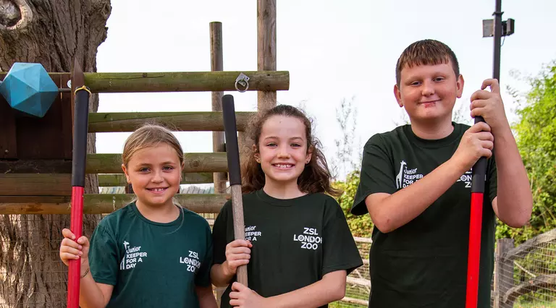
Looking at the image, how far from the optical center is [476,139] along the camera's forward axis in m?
1.95

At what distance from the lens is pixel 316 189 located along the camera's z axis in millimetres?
2553

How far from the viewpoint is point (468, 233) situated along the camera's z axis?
2201 mm

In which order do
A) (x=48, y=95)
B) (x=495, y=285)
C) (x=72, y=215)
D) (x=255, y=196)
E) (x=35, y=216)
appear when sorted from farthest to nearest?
(x=495, y=285) → (x=35, y=216) → (x=48, y=95) → (x=255, y=196) → (x=72, y=215)

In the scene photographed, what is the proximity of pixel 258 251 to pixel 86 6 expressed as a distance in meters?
3.63

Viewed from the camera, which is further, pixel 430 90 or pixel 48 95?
pixel 48 95

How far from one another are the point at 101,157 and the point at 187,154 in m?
0.66

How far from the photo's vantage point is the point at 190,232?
7.82ft

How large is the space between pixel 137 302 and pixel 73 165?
63 cm

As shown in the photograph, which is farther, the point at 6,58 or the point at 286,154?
the point at 6,58

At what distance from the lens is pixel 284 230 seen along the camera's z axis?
2.27m

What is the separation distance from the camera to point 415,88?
88.0 inches

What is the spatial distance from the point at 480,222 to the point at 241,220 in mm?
935

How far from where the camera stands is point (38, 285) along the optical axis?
4.46 m

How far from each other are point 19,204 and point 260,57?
240cm

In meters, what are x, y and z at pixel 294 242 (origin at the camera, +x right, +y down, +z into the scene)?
(0.07, 0.38, 2.25)

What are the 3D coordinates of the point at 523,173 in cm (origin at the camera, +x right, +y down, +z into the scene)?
(94, 8, 202)

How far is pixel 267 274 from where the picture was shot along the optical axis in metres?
2.23

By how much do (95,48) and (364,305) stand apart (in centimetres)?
533

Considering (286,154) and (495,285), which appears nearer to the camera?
(286,154)

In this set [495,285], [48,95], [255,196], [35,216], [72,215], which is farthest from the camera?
[495,285]

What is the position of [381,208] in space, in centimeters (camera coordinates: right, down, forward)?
(42, 22, 214)

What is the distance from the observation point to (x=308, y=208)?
233cm
